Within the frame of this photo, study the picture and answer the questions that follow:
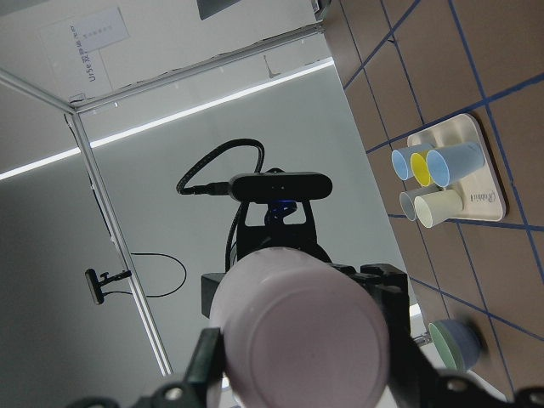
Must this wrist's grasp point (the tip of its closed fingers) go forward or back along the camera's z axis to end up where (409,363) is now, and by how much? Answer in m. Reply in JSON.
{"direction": "back", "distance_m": 0.035}

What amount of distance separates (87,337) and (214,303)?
274.8cm

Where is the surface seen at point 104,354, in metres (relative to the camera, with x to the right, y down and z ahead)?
(-1.095, 0.969, 2.548)

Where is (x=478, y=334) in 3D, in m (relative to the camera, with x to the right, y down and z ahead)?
(0.539, 0.344, 1.040)

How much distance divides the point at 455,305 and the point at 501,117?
2.069 ft

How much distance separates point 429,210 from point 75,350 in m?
2.507

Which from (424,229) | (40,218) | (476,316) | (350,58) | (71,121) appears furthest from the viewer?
(40,218)

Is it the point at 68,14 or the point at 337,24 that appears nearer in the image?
the point at 337,24

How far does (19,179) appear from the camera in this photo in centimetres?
249.7

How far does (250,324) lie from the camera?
14.1 centimetres

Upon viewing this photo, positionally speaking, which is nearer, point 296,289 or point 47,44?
point 296,289

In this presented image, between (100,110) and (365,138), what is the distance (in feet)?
3.106

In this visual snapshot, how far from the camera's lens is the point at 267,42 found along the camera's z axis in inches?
55.35

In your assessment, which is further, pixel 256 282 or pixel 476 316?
pixel 476 316

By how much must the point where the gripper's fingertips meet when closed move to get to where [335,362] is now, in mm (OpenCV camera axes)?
(10, -1, -18)

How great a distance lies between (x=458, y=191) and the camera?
2.903 feet

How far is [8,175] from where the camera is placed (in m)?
2.486

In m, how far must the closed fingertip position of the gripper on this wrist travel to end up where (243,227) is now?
0.213

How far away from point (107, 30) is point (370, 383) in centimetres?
295.3

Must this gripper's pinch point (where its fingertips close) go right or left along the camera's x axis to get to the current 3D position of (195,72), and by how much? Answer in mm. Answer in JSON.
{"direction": "left", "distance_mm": 288}

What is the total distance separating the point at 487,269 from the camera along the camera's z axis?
34.69 inches

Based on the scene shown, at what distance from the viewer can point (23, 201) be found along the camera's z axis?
2.502 m

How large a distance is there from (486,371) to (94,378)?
238.5cm

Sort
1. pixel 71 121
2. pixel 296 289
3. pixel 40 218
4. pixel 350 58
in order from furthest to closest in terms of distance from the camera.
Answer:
pixel 40 218 → pixel 71 121 → pixel 350 58 → pixel 296 289

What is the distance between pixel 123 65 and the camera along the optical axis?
2.603m

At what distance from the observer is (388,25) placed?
0.935 meters

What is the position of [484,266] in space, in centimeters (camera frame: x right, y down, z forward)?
(47.6, 14.1, 89.3)
